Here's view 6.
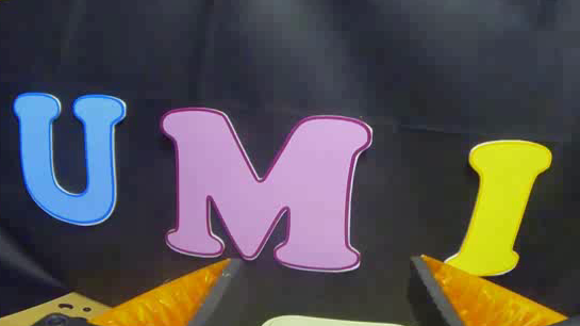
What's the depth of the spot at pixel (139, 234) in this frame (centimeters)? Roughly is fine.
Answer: 62 cm
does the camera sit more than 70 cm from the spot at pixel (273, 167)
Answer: No
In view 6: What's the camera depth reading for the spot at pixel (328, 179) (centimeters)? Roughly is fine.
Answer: 54 cm
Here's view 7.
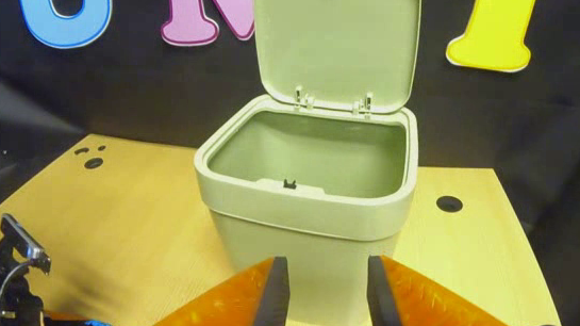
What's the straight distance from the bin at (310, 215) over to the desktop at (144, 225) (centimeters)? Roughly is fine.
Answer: 47 cm
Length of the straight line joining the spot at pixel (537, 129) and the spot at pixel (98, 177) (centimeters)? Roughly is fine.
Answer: 100 cm
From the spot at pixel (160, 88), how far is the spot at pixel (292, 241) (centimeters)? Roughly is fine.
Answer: 52 cm
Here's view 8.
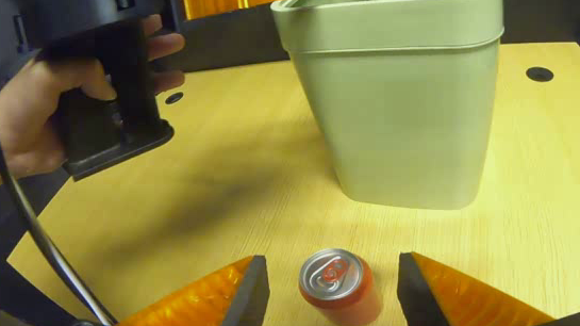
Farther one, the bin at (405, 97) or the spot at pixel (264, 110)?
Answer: The spot at pixel (264, 110)
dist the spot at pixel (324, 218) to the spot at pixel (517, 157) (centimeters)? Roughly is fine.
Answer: 27 cm
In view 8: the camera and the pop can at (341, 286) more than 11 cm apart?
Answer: Yes
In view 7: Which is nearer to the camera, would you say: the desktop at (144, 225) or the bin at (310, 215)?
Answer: The bin
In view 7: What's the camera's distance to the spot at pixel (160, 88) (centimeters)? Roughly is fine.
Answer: 66 cm
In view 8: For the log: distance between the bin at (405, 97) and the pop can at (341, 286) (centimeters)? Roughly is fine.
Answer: 18 cm
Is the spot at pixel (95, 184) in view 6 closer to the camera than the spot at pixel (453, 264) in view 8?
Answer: No
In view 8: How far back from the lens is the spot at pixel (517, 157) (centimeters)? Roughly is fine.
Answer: 38 cm
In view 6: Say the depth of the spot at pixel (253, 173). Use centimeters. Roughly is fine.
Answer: 56 cm
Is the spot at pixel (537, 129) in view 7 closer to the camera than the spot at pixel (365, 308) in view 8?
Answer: No
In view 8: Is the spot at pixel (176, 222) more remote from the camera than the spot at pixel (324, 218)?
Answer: Yes
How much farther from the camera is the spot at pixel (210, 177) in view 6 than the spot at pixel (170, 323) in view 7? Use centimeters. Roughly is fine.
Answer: 47 cm
